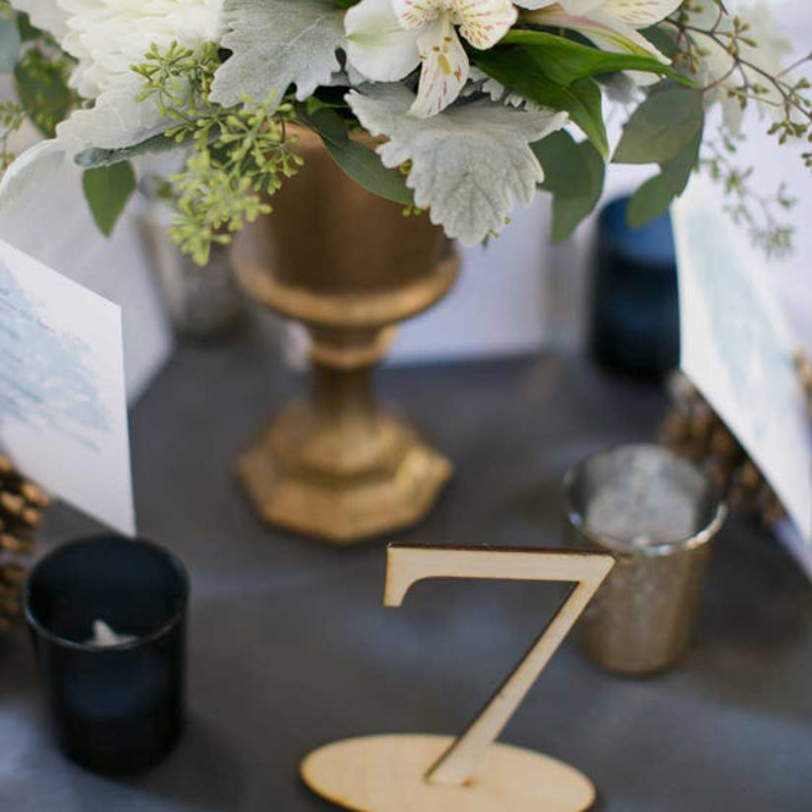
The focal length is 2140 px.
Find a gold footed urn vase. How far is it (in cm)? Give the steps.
Pixel: (348, 335)
Opposite edges: (310, 131), (345, 541)
Size in the image = √((345 − 310)² + (541 − 131)²) = 411 px
Actual size ≈ 14.0 cm
Distance from the camera = focal length × actual size / size in the image = 2140 × 14.0 / 411 = 72.9 cm
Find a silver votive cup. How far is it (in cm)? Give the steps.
Pixel: (643, 553)
Opposite edges: (641, 671), (643, 444)
Size in the image = √((643 − 641)² + (671 − 444)²) = 227 px
Actual size ≈ 7.4 cm
Distance from the camera = focal length × actual size / size in the image = 2140 × 7.4 / 227 = 69.8 cm
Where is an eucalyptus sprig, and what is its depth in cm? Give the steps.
Pixel: (215, 149)
Opposite edges: (185, 48), (240, 228)
Size in the image = √((240 − 185)² + (228 − 48)²) = 188 px
Actual size ≈ 5.4 cm
Distance from the camera = focal length × actual size / size in the image = 2140 × 5.4 / 188 = 61.5 cm
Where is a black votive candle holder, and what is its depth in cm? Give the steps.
Pixel: (120, 671)
Opposite edges: (98, 535), (123, 775)
Size in the image = √((123 − 98)² + (775 − 535)²) = 241 px
Actual size ≈ 7.3 cm
Distance from the camera = focal length × actual size / size in the image = 2140 × 7.3 / 241 = 64.8 cm
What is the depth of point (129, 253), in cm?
79.6
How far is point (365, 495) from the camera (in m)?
0.752
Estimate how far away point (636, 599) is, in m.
0.675
